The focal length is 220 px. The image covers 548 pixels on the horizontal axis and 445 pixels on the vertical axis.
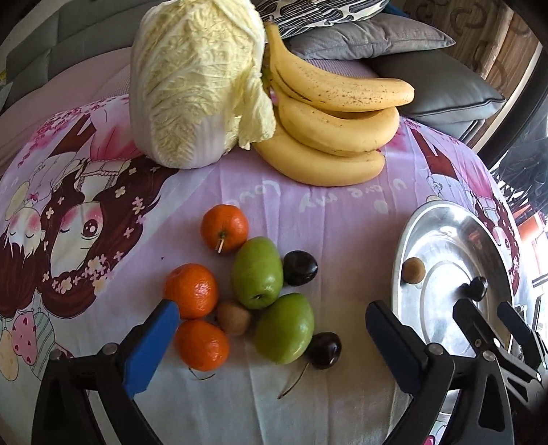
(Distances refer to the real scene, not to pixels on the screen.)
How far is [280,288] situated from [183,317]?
0.069 m

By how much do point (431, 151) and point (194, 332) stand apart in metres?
0.423

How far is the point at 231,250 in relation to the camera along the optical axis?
0.166 meters

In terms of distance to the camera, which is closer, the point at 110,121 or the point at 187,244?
the point at 187,244

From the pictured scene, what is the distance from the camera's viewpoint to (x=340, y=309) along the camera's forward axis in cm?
16.4

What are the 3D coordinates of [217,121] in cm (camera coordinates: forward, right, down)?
(15.3, -4.2, -7.7)

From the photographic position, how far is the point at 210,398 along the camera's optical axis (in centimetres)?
11.8

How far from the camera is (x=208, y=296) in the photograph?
0.136 metres

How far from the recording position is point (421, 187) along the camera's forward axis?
250 mm

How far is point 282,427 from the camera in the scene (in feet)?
0.362

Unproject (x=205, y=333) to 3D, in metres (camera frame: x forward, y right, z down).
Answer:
(0.121, -0.043, 0.068)

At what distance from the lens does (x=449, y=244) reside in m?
0.209

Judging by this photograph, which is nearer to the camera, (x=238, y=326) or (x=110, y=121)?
(x=238, y=326)

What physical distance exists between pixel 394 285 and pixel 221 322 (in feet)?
0.424

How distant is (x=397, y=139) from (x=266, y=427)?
0.395 m

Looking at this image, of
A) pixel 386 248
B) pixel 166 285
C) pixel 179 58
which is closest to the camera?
pixel 179 58

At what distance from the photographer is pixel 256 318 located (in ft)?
0.486

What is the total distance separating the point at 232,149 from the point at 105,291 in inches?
7.43

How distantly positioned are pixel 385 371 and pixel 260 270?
0.137m

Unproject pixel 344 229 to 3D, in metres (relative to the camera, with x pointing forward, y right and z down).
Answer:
(0.201, 0.065, 0.006)

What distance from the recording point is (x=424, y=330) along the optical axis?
6.28 inches

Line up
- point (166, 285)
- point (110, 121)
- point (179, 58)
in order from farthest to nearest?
point (110, 121) → point (166, 285) → point (179, 58)

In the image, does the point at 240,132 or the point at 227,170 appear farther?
the point at 227,170
